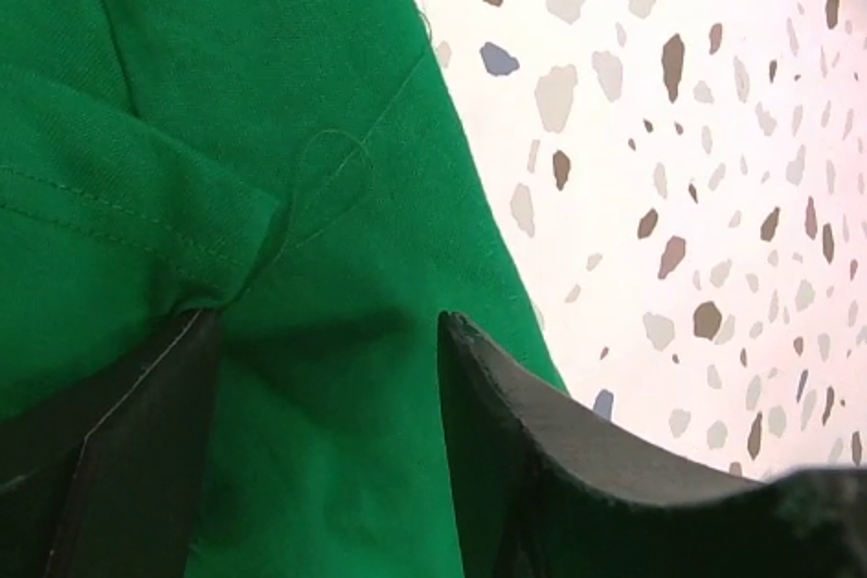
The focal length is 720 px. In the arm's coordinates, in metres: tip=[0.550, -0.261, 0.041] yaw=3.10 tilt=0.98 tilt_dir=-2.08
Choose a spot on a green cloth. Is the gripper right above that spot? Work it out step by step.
Green cloth: at (101, 70)
Spot straight below the gripper: (320, 320)
Offset right in the image ≈ -0.043 m
Offset up in the image ≈ 0.049 m
Image right, in the arm's axes = (cos(yaw), sin(yaw)) = (cos(3.10), sin(3.10)) = (-0.999, 0.042)
Image up, in the arm's axes = (-sin(yaw), cos(yaw)) = (-0.042, -0.999)
Move = offset right × image right + offset up × image up = -0.043 × (-0.999, 0.042) + 0.049 × (-0.042, -0.999) = (0.041, -0.051) m
Target = tip + move = (0.550, -0.261) + (0.041, -0.051) = (0.591, -0.312) m
Distance to move = √(0.041² + (-0.051)²) = 0.065 m
Lined up (within 0.02 m)? 0.065 ≥ 0.02, so no
